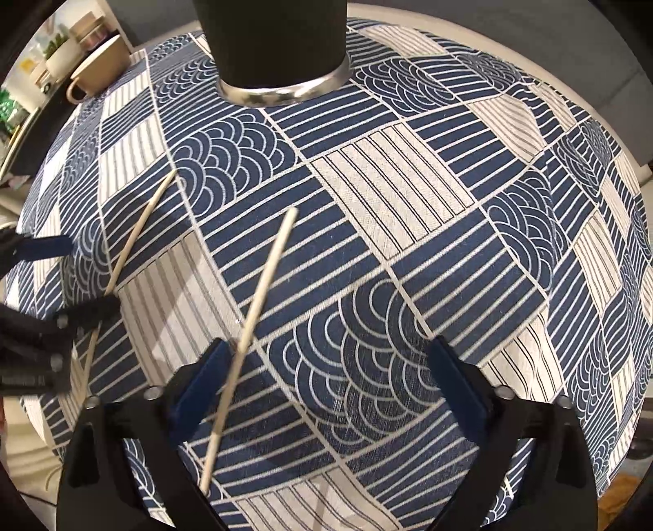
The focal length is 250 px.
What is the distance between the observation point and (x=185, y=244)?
12.8cm

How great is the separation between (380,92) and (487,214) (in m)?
0.118

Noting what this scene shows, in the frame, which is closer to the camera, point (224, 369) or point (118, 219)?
point (224, 369)

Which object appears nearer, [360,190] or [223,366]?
[223,366]

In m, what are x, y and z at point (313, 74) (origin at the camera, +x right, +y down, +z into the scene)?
(-0.009, -0.140, 0.139)

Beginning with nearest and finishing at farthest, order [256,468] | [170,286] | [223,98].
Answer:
[256,468]
[170,286]
[223,98]

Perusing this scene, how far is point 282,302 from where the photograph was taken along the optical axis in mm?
121

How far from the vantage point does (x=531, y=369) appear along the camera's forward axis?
107mm

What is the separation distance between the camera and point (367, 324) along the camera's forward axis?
11.8cm

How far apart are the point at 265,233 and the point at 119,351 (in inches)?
4.87

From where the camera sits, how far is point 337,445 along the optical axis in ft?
0.342

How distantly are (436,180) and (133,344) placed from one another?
0.689 ft

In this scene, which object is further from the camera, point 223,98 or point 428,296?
point 223,98

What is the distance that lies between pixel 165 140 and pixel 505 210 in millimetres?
252

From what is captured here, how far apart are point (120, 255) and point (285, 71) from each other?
0.168 metres

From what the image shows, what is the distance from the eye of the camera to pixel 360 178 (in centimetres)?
13.5

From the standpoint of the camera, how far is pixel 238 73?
130 mm

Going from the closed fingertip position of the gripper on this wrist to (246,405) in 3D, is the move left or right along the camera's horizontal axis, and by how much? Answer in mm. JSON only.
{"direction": "left", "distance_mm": 41}

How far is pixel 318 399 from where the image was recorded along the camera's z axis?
110 millimetres

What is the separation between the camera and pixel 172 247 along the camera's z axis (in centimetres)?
12.8

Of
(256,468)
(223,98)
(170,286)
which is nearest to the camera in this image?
(256,468)

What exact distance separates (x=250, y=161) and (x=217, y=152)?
0.090 ft

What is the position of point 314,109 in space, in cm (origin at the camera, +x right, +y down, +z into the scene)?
(-0.8, -11.2, 14.8)

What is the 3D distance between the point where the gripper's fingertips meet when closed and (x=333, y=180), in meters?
0.088

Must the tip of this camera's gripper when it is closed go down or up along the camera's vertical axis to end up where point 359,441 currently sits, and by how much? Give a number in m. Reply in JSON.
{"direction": "down", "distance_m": 0.049}

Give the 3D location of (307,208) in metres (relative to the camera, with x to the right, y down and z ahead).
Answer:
(-0.010, -0.034, 0.131)

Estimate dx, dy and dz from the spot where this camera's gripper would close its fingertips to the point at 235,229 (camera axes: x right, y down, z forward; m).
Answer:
(-0.050, -0.059, 0.000)
